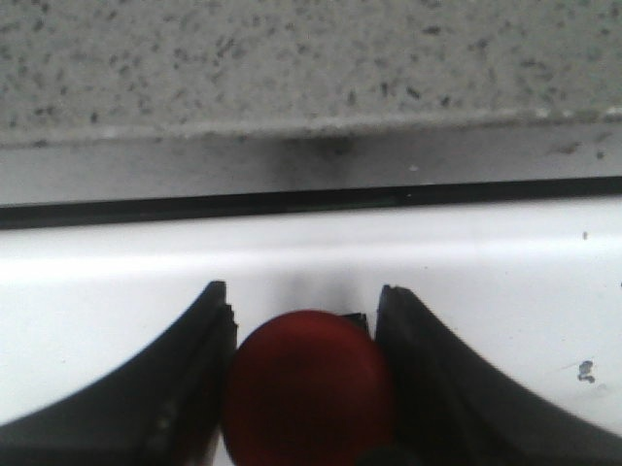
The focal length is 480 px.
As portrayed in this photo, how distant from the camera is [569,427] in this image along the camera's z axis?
66 millimetres

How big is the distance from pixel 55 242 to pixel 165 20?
12.2 cm

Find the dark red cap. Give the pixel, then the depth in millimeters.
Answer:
(307, 386), 98 millimeters

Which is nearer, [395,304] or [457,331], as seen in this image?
[395,304]

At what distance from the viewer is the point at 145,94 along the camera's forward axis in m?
0.10

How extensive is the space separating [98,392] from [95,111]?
0.05 metres

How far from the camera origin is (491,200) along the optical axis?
0.618ft

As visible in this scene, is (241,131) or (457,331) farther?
(457,331)

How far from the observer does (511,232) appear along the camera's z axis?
0.18 meters

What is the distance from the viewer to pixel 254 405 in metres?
0.10

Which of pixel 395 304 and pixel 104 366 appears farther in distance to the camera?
pixel 104 366

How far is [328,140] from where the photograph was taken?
9.8 cm

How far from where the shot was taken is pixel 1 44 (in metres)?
0.10

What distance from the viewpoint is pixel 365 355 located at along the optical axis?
10.2 centimetres

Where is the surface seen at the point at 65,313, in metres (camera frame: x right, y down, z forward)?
(-0.092, 0.038, 0.180)

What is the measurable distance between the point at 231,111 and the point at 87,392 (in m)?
0.06

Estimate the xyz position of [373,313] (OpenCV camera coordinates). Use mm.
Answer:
(23, 38, 178)

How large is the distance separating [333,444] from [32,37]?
10.4 centimetres
